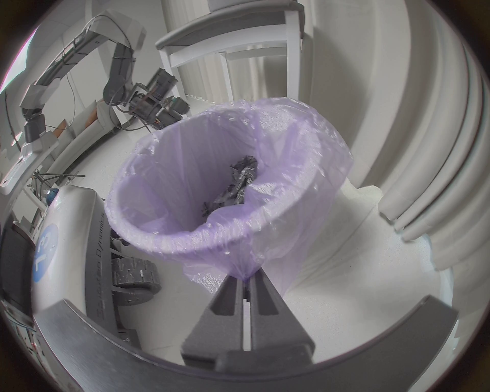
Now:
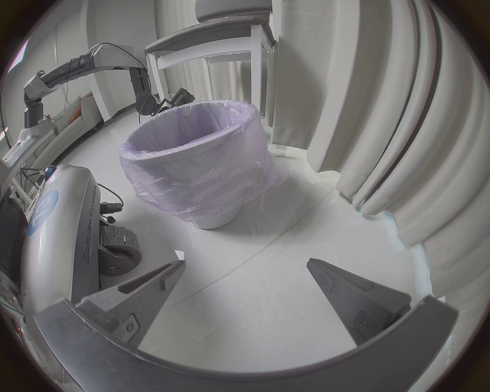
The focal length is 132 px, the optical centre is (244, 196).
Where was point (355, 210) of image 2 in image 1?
[394, 232]
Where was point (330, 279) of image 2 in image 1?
on the gripper
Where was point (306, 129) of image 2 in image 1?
[345, 135]
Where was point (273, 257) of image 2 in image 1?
[310, 291]
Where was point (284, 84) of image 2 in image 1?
[321, 83]
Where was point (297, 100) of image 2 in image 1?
[336, 103]
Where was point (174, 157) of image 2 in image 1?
moved
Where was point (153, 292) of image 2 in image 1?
on the gripper
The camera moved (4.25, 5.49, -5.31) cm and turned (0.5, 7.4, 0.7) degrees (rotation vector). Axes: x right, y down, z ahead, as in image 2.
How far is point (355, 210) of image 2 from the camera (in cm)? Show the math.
Same point in image 1: (394, 232)
Lens distortion: too large to triangulate
Depth by eye ≈ 33.5 cm
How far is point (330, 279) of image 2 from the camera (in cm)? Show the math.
Same point in image 1: it moves with the camera, so can't triangulate
Depth by eye ≈ 6.3 cm
